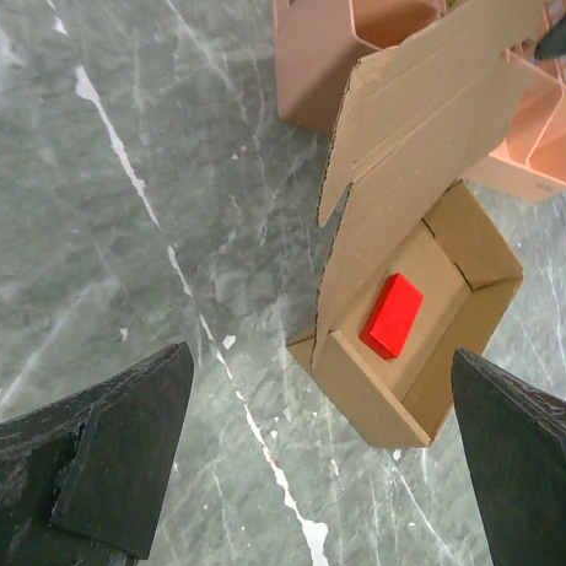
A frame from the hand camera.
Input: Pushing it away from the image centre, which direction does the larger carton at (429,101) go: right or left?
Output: right
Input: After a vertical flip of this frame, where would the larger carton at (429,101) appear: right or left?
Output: right
